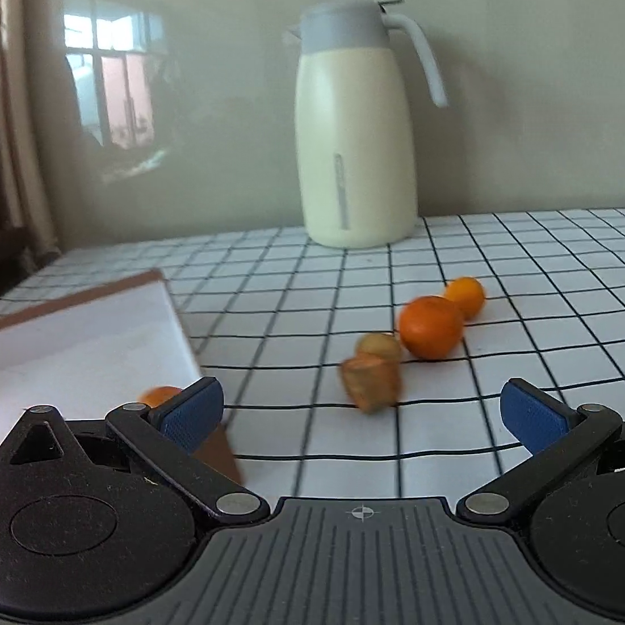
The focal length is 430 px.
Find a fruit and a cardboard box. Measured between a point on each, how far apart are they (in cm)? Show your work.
Fruit: pixel (431, 323), depth ≈ 25.2 cm
Cardboard box: pixel (84, 354), depth ≈ 28.9 cm
Difference in the image plane ≈ 27.1 cm
Depth difference = 28.9 - 25.2 = 3.7 cm
Total distance = √(difference in the image plane² + depth difference²) = √(27.1² + 3.7²) = 27.4 cm
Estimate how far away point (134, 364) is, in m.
0.28
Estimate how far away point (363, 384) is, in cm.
21.0
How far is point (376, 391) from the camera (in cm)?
21.0
